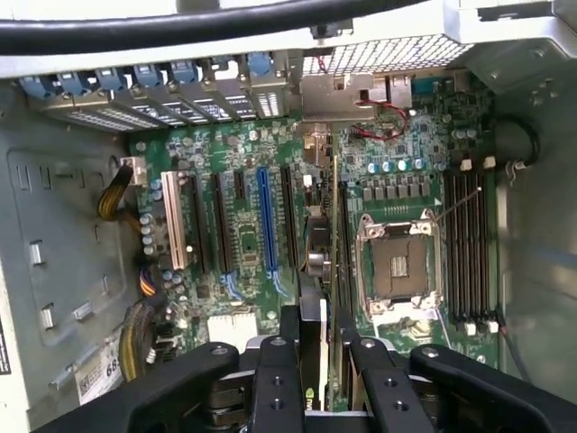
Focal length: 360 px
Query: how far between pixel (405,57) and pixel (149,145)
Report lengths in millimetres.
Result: 221 millimeters
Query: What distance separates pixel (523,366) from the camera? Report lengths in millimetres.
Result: 300 millimeters
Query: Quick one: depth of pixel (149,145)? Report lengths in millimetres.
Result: 315 millimeters
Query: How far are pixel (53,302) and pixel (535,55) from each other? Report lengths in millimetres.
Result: 314 millimeters
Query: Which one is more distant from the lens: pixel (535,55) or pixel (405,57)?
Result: pixel (405,57)
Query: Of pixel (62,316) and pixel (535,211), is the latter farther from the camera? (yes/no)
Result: yes
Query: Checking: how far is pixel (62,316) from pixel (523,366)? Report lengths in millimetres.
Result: 358 millimeters
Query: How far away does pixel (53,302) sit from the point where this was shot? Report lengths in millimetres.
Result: 213 millimeters
